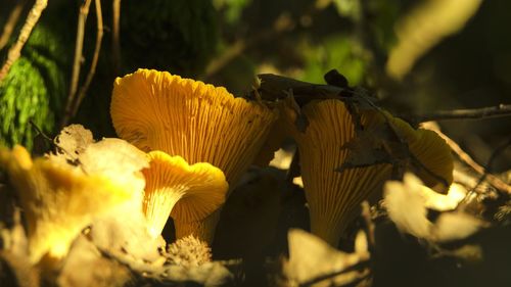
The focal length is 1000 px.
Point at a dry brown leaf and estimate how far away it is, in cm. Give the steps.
Pixel: (416, 212)
Endpoints: (384, 192), (471, 234)
Size in the image = sqrt((471 - 384)**2 + (234 - 192)**2) = 97 px
True size ~ 3.2 cm
Depth = focal length * true size / size in the image = 1000 * 3.2 / 97 = 33.0 cm
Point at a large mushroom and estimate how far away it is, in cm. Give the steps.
Pixel: (190, 121)
Endpoints: (112, 94), (260, 145)
Size in the image = sqrt((260 - 112)**2 + (145 - 94)**2) = 157 px
True size ~ 5.4 cm
Depth = focal length * true size / size in the image = 1000 * 5.4 / 157 = 34.4 cm
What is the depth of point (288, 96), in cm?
34.3
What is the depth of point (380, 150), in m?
0.335
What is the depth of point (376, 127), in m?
0.334
